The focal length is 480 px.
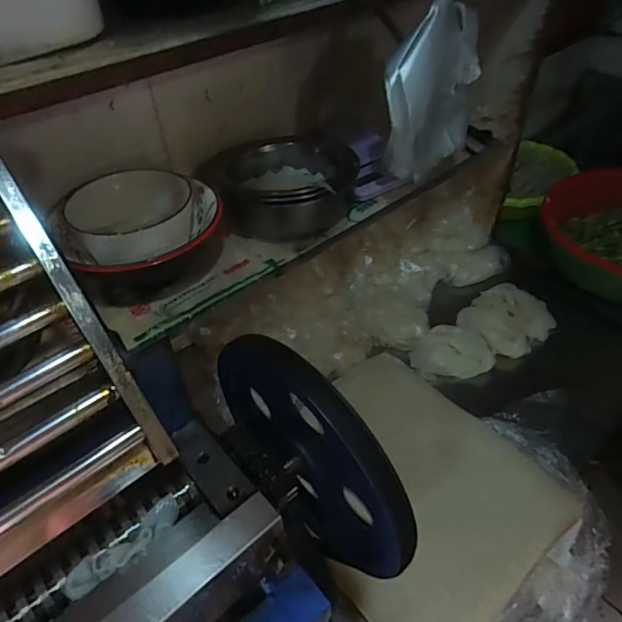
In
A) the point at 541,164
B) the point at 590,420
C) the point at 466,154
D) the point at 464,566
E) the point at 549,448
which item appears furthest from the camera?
the point at 590,420

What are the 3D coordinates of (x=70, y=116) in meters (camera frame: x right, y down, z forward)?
(-0.292, -0.236, 0.574)

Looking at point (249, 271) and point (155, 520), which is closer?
point (155, 520)

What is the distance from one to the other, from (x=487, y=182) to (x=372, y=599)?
0.764 m

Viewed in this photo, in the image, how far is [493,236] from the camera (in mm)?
1035

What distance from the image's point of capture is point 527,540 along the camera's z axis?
0.620 m

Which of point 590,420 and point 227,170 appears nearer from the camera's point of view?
point 227,170

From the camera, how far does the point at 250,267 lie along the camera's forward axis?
0.636 metres

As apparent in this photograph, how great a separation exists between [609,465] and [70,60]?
1577 millimetres

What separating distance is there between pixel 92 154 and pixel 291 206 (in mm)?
270

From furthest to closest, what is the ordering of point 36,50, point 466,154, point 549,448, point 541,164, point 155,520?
point 541,164 → point 466,154 → point 549,448 → point 36,50 → point 155,520

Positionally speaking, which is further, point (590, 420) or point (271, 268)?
point (590, 420)

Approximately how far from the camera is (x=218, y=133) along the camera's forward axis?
30.35 inches

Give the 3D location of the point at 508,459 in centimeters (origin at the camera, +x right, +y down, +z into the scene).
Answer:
(27.1, 20.3, 67.6)

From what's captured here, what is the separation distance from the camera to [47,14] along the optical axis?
384 millimetres

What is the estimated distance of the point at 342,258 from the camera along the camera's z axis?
0.941 m

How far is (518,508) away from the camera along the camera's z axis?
0.640 meters

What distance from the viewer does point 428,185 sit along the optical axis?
0.798m

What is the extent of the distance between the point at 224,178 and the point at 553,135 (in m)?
1.157

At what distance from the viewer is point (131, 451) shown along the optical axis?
330mm

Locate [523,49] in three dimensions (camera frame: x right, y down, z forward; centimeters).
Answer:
(34.6, -42.6, 79.2)

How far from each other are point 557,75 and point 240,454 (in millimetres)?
1428

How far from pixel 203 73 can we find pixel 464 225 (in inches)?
22.81
